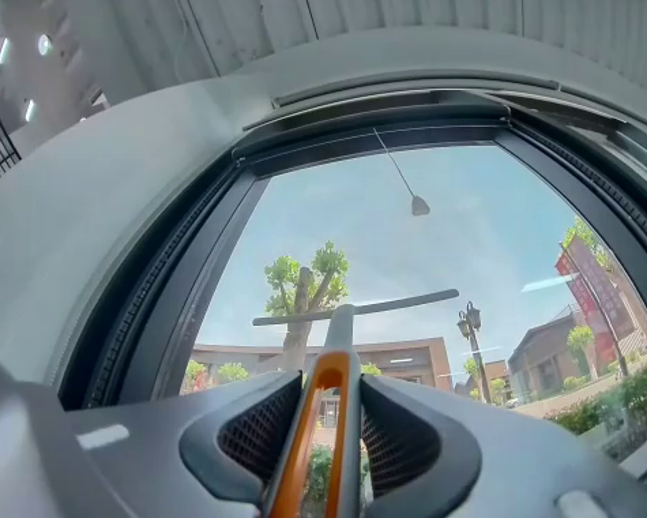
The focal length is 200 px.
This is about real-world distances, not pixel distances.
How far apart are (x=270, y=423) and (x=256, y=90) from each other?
119.6 cm

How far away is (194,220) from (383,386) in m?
0.452

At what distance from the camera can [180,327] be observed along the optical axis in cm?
30.5

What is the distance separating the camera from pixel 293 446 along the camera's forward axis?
0.067 meters

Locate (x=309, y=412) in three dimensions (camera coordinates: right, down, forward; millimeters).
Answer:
(-7, 71, 81)

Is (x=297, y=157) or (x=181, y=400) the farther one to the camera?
(x=297, y=157)

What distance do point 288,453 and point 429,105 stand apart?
0.694m

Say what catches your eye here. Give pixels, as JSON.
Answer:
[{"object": "squeegee", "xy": [312, 476]}, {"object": "tree", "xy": [301, 295]}]

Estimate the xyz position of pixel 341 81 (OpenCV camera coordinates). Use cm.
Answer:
(8.3, -96.4, 92.7)

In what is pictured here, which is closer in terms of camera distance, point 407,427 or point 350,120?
point 407,427

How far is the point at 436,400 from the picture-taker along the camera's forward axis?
0.187ft

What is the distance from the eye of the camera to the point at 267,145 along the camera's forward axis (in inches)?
21.47

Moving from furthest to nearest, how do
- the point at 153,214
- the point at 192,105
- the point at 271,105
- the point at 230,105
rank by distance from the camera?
1. the point at 271,105
2. the point at 230,105
3. the point at 192,105
4. the point at 153,214

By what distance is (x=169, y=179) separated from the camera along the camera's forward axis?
40.1 centimetres

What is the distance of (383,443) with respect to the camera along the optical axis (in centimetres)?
6.5

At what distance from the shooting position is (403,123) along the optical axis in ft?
1.502

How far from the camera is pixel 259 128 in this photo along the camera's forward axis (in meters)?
0.669

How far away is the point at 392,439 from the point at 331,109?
780 millimetres
